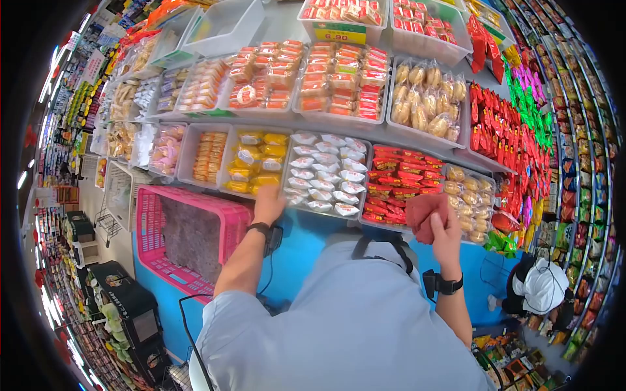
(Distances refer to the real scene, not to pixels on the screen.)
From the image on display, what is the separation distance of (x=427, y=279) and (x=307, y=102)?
58.2cm

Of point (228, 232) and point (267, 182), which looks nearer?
point (228, 232)

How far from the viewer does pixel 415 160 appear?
663 mm

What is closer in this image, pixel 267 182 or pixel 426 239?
pixel 426 239

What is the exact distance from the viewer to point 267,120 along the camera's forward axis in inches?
28.18

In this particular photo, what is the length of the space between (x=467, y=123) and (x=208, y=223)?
1.12 meters

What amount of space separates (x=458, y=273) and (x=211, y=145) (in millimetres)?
1109

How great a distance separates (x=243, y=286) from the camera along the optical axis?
425 millimetres

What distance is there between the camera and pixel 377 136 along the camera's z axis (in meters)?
0.74

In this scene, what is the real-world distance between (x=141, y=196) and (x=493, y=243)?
5.380ft

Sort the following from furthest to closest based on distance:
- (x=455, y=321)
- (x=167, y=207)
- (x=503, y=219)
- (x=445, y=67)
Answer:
(x=167, y=207) > (x=503, y=219) > (x=445, y=67) > (x=455, y=321)

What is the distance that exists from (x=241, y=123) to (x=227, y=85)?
178mm

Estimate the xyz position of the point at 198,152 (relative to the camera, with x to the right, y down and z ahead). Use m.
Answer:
(-0.667, -0.243, 0.904)

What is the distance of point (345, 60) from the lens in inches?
21.61

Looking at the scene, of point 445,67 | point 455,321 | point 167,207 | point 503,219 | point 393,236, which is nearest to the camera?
point 455,321

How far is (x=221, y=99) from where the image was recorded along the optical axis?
65.3 cm

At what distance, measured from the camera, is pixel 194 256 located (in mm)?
803

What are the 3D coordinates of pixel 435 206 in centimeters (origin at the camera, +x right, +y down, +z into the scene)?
(23.1, 1.7, 36.7)

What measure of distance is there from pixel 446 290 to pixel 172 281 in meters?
1.03

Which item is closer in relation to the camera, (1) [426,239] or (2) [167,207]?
(1) [426,239]

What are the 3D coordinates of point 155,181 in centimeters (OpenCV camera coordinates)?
(-120.2, -12.0, 106.3)

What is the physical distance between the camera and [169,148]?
798 millimetres

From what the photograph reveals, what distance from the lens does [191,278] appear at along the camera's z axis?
74.1 cm
